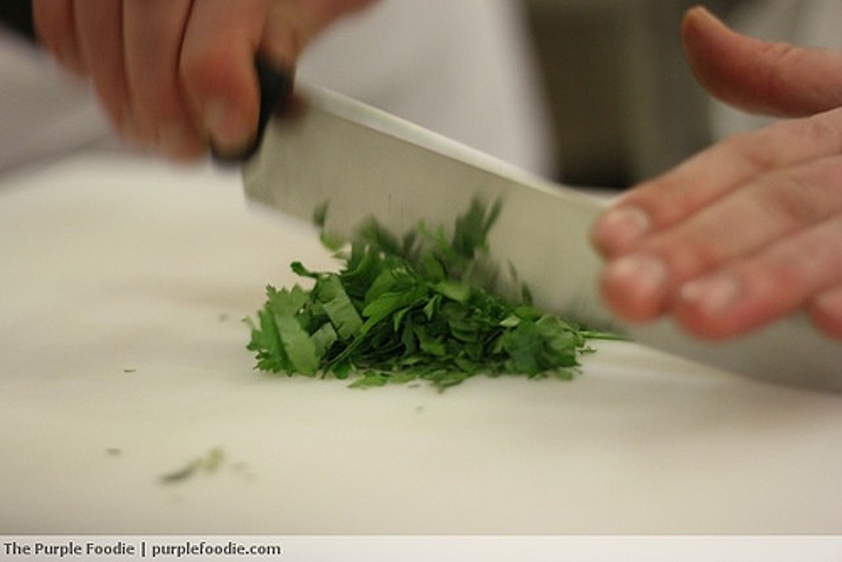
<question>depth from camera for the black knife handle at 268,108
A rough figure will do. Reply in plain English.</question>
<answer>The depth is 477 millimetres.</answer>
